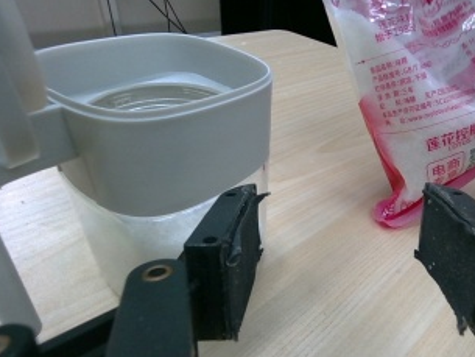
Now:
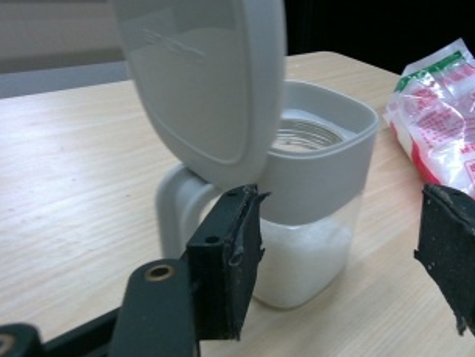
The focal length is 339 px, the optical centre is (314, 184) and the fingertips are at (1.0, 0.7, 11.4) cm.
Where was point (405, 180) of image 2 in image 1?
[345, 162]
